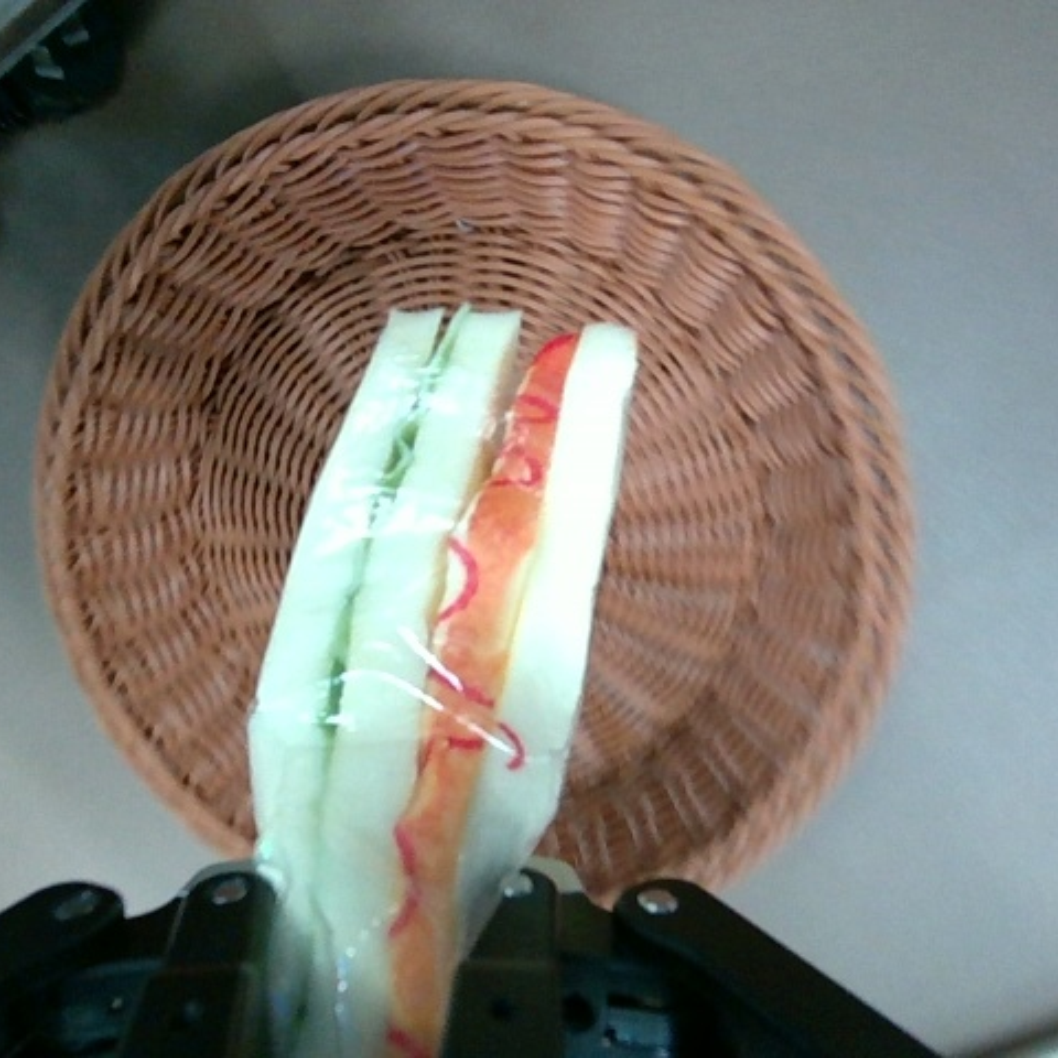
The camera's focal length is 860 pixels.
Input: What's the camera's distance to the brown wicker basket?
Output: 307 millimetres
